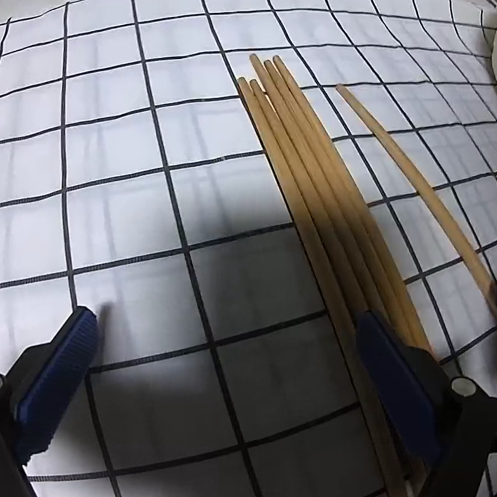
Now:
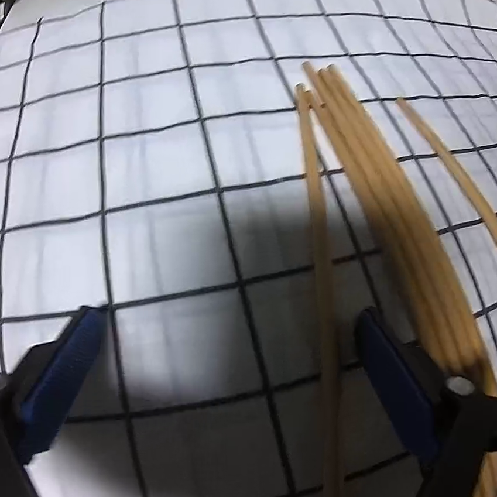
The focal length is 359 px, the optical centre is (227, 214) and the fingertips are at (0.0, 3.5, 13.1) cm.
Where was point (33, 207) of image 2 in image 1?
[2, 189]
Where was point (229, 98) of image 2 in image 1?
[180, 88]
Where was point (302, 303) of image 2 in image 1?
[242, 265]
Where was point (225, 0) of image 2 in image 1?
out of view
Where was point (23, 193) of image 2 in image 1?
out of view
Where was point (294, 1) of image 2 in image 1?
out of view
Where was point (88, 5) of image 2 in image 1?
[53, 5]
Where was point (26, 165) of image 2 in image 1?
out of view
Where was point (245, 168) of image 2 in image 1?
[191, 149]
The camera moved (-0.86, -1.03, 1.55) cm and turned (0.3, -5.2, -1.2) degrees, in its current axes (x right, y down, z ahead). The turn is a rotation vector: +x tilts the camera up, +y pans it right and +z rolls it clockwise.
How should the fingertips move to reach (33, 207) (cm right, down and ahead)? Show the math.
In image 1: (2, 189)
Lens distortion: too large to triangulate
Depth ~ 13.7 cm
Right of the camera ~ -8.3 cm
Down from the camera ~ -0.3 cm
From the fingertips = (right, down, depth) - fingertips = (-8.3, -0.3, 13.7) - (0.0, 3.5, 13.1) = (-8.3, -3.8, 0.6) cm
Between the fingers? no
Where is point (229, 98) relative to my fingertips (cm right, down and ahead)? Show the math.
In image 1: (180, 88)
Lens distortion: too large to triangulate
Depth ~ 16.8 cm
Right of the camera ~ 0.1 cm
Down from the camera ~ -5.6 cm
From the fingertips = (right, down, depth) - fingertips = (0.1, -5.6, 16.8) - (0.0, 3.5, 13.1) = (0.1, -9.1, 3.7) cm
Between the fingers? no
